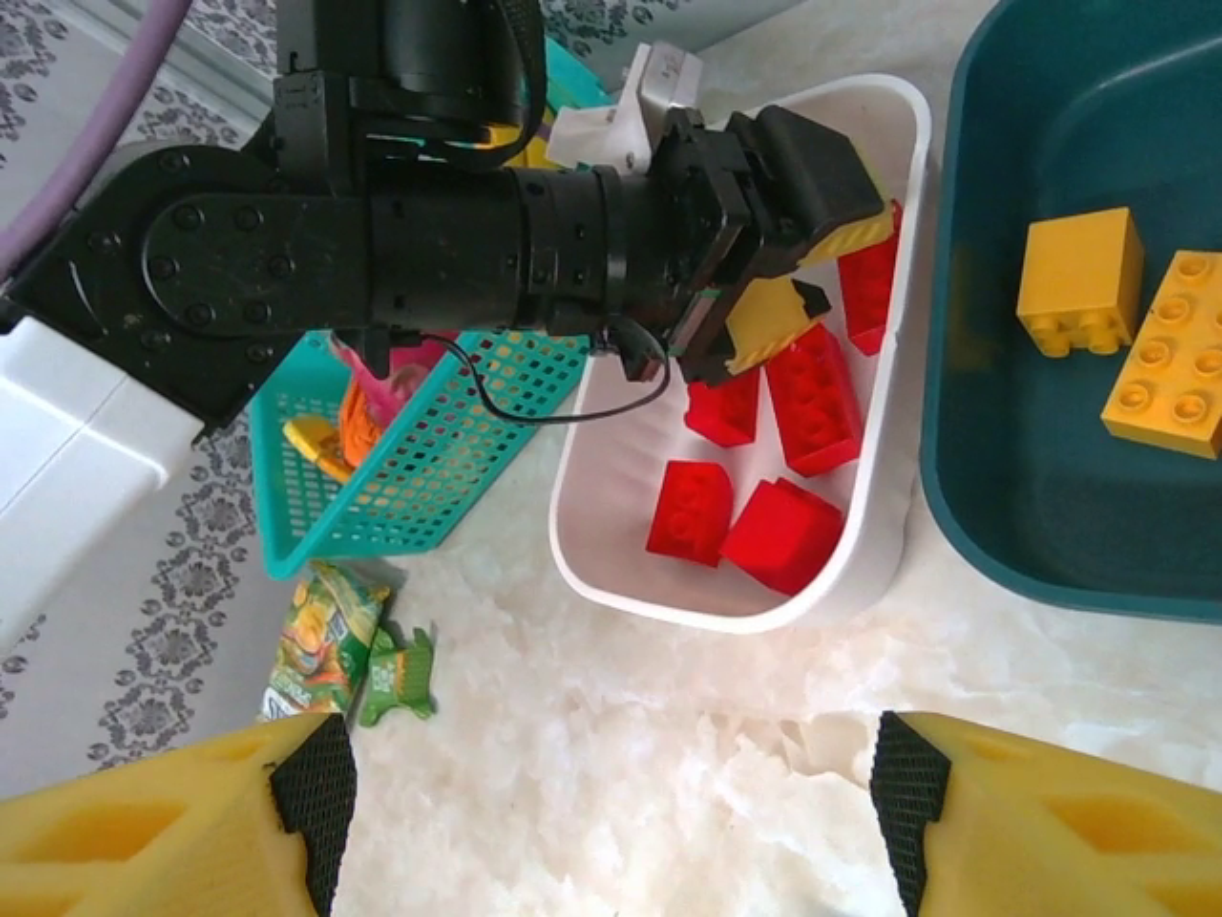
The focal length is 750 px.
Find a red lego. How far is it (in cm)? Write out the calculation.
Pixel: (694, 511)
Opposite edges: (682, 558), (705, 463)
Size in the image = sqrt((705 - 682)^2 + (558 - 463)^2) = 98 px
Real size: about 4.7 cm
Distance = focal length * real size / size in the image = 750 * 4.7 / 98 = 36.0 cm
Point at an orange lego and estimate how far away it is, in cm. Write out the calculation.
Pixel: (1079, 291)
Opposite edges: (1080, 214), (1080, 348)
Size in the image = 348 - 214 = 134 px
Real size: about 4.8 cm
Distance = focal length * real size / size in the image = 750 * 4.8 / 134 = 26.9 cm
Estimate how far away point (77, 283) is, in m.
0.175
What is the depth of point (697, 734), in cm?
34.9
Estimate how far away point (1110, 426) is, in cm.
26.0
